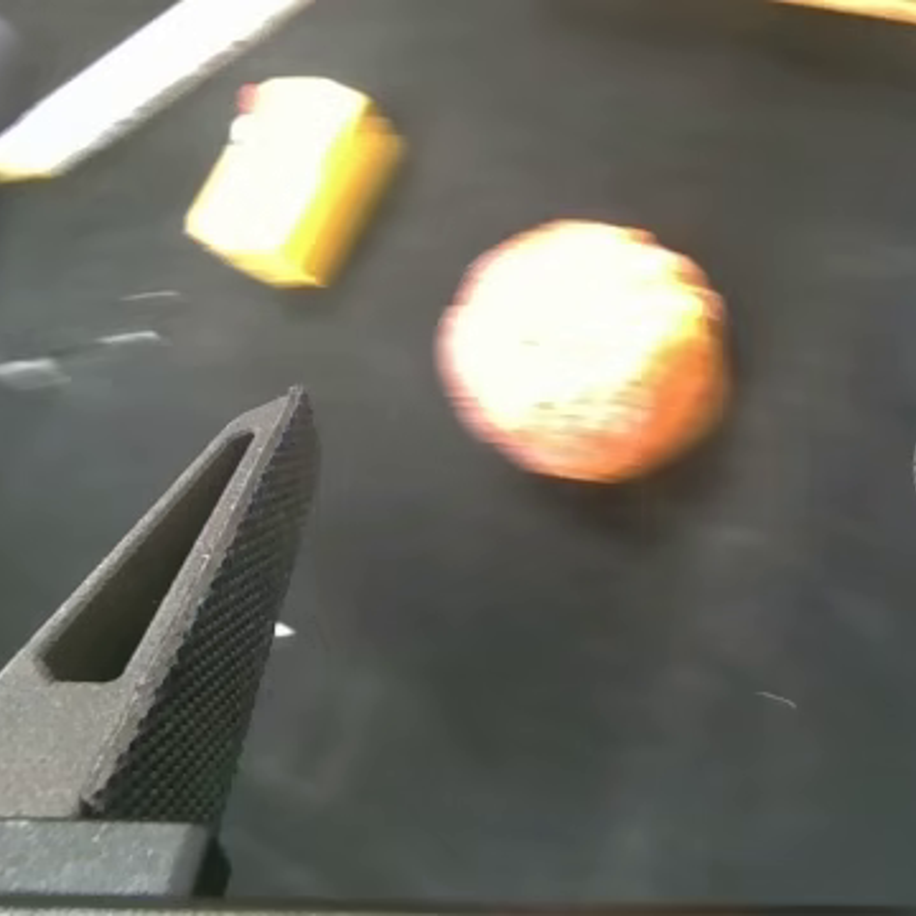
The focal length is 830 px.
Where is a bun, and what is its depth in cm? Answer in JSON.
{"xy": [586, 349], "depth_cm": 22.2}
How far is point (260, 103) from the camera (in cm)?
29.8
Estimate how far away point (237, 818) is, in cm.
27.6
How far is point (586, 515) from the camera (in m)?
0.265
